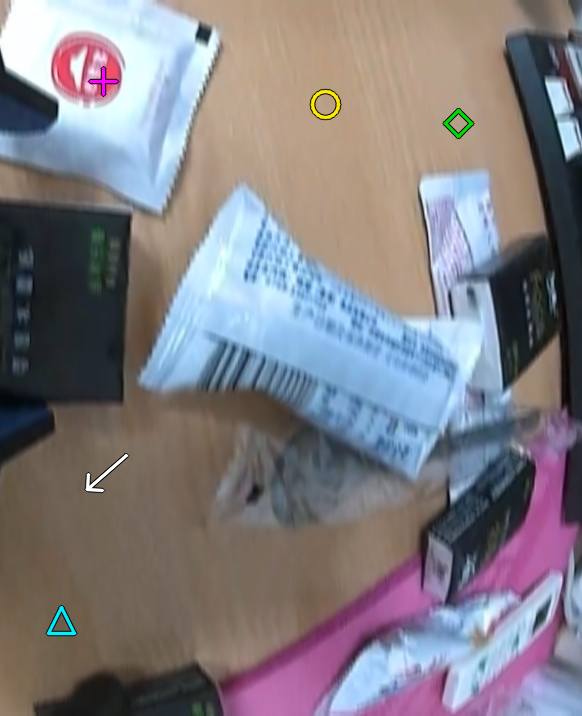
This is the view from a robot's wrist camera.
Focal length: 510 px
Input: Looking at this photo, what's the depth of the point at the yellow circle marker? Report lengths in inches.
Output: ~6.6 inches.
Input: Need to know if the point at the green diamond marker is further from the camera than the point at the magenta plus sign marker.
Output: Yes.
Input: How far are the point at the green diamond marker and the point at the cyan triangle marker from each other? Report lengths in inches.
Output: ~10.0 inches.
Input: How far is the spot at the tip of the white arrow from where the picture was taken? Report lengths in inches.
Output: ~5.4 inches.
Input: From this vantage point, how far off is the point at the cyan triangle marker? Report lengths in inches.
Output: ~5.4 inches.
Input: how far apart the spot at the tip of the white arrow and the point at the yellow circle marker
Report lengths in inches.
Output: ~5.9 inches.
